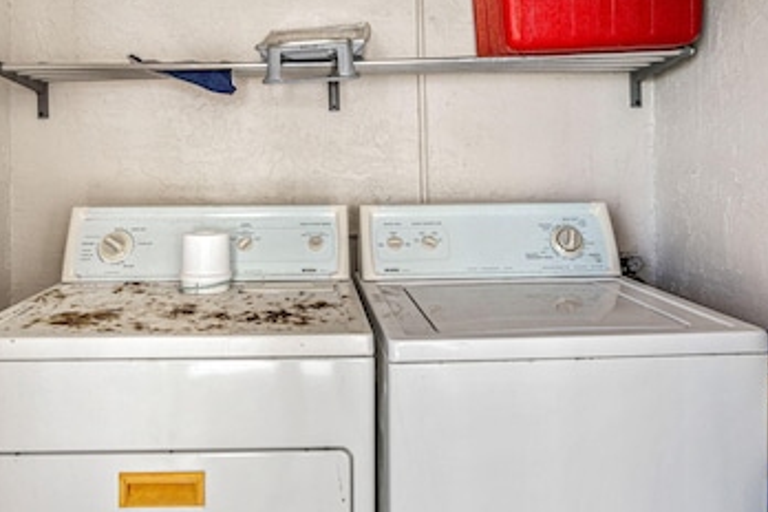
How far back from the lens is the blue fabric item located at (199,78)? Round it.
about 195 centimeters
